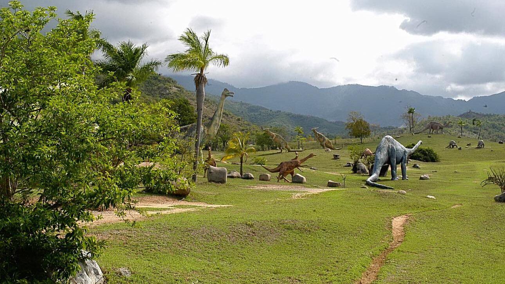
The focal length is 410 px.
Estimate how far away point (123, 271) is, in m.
8.469
